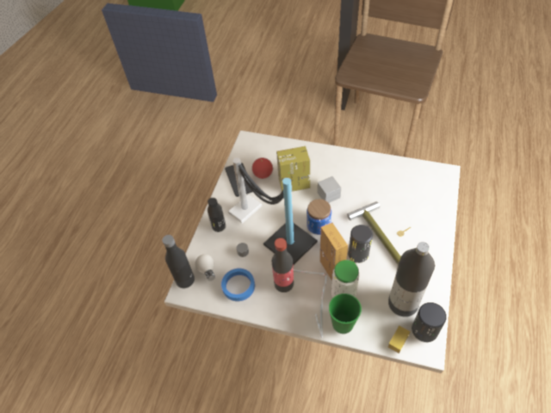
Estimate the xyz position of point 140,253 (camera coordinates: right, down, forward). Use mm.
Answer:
(-646, 225, 2360)

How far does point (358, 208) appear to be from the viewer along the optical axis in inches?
63.65

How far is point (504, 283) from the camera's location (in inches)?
85.18

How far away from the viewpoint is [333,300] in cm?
134.6

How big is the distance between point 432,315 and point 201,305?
0.654 meters

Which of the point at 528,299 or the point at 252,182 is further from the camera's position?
the point at 528,299

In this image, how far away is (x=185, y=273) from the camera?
1.438 meters

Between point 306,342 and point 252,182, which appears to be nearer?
point 252,182

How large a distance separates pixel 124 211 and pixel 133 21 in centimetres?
102.8

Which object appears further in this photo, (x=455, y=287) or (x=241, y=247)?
(x=455, y=287)

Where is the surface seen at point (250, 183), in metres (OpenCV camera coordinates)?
(-0.075, -0.070, 1.501)

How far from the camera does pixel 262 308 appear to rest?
1447 mm

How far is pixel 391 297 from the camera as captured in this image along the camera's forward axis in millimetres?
1387

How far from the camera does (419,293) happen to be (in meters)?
1.293

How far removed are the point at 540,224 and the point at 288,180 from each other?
1591mm

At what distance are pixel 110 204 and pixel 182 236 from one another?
1.476 feet

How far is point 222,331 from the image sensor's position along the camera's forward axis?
2.102 m

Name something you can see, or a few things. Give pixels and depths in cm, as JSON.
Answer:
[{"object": "box", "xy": [294, 167], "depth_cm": 160.0}, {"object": "bottle", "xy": [411, 280], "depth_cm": 123.5}, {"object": "can", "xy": [429, 322], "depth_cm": 127.9}, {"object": "hammer", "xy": [375, 227], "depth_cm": 156.4}]
